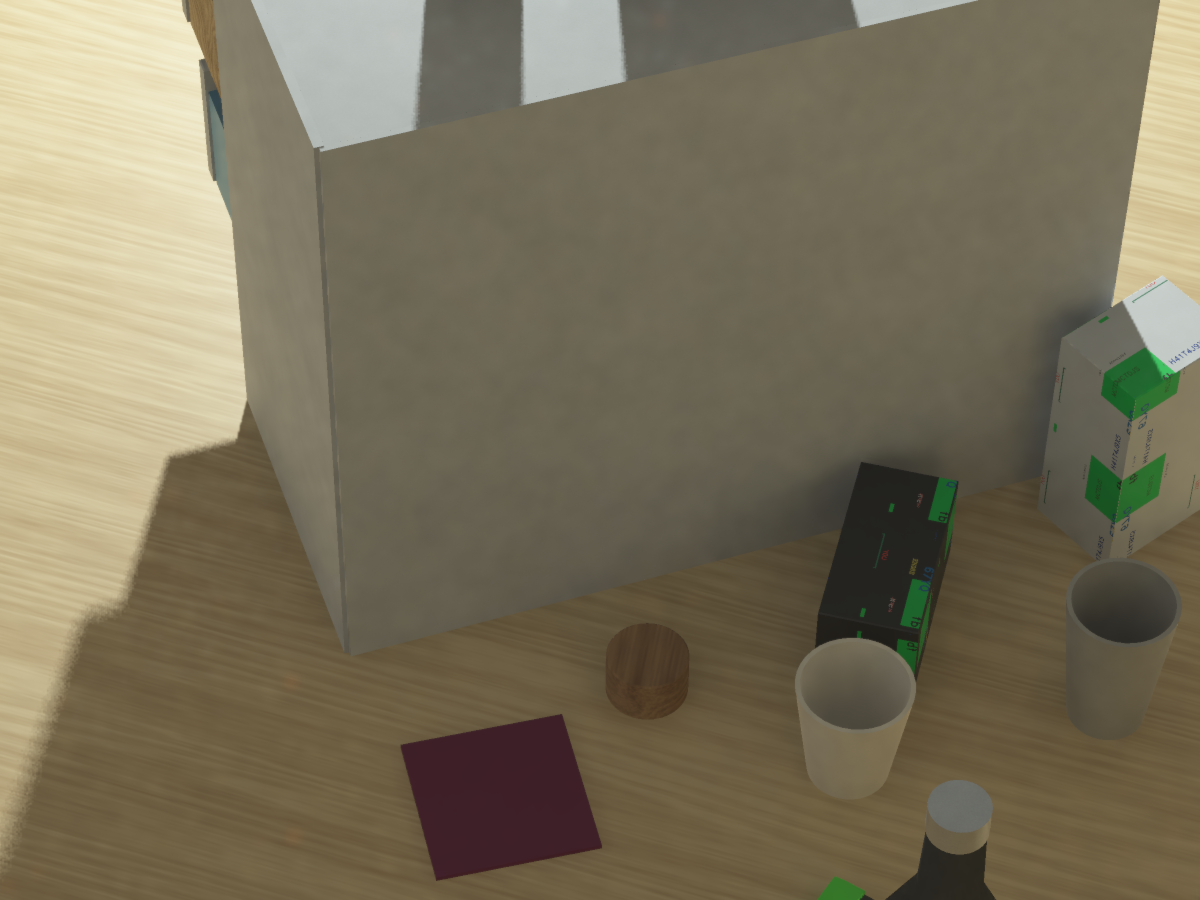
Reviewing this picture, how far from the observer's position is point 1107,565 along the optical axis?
93.57 inches

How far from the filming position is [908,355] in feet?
7.945

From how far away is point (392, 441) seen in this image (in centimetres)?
231.9

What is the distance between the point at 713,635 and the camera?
2468mm

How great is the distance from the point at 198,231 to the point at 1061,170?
2.145 ft

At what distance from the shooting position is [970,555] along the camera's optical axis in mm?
2514

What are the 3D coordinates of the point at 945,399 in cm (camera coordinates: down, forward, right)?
(-3.2, 246.6, 21.6)

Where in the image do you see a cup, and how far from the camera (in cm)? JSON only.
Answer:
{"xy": [852, 714], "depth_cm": 240.3}

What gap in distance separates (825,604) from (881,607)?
3.4cm

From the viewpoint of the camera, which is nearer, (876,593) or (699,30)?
(699,30)

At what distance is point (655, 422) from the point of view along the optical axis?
238.7cm

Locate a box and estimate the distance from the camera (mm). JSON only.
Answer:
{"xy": [889, 561], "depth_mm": 2420}

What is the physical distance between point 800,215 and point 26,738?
574 millimetres

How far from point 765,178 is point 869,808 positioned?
0.397 meters

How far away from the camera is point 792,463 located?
2.461 meters

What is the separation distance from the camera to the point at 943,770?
2.401 metres

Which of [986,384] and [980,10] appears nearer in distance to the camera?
[980,10]

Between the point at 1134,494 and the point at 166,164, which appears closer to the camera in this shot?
the point at 1134,494

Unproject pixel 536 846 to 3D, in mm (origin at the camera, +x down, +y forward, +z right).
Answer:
(237, 2356, -38)
